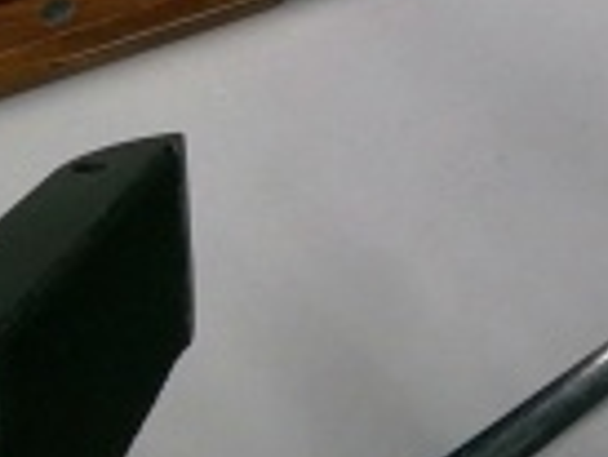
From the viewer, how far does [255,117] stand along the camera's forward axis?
162mm

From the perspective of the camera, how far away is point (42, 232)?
0.077 metres

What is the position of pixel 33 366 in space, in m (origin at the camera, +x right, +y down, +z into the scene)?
(-0.017, 0.009, 0.068)

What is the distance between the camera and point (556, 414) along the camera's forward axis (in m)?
0.128

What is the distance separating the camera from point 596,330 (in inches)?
5.19

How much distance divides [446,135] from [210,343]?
0.157 feet

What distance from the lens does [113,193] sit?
8.2cm

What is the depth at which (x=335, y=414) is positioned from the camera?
0.135 m

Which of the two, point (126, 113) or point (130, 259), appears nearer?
point (130, 259)

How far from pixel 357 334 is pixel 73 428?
0.228 feet

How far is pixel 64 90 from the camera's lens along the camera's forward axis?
0.570 ft

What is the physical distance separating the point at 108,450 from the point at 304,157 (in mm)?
82

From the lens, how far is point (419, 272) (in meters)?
0.142

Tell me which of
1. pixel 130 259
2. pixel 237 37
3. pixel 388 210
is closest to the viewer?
pixel 130 259

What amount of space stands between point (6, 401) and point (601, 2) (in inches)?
4.94

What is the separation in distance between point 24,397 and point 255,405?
73 millimetres

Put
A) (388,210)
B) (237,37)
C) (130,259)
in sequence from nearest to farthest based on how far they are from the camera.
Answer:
(130,259) → (388,210) → (237,37)

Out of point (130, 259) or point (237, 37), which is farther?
point (237, 37)

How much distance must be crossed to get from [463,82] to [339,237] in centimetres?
3.4

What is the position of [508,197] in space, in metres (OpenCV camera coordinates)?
(0.031, -0.005, 0.145)

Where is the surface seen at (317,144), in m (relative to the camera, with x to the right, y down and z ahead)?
(0.003, -0.014, 0.157)

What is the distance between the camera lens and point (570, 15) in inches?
6.21
